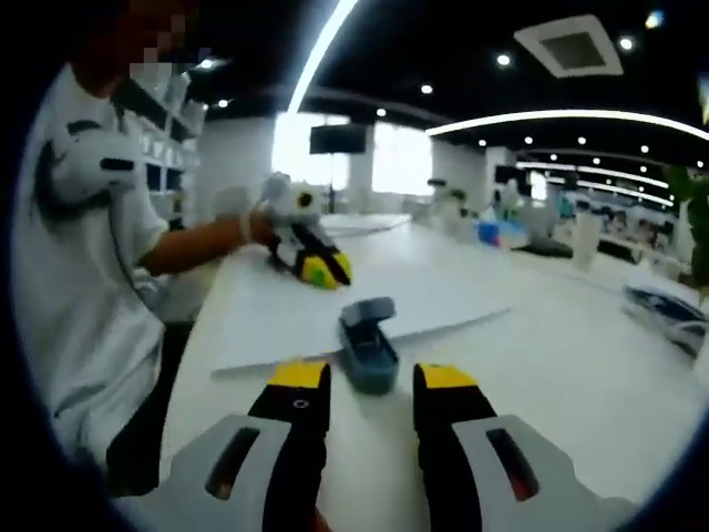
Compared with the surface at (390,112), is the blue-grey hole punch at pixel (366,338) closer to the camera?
yes
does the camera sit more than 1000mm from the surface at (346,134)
yes
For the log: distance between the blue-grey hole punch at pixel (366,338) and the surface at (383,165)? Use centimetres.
about 483.7cm
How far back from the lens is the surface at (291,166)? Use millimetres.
about 3915mm
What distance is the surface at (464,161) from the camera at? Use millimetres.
about 5152mm
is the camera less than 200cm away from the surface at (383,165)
no
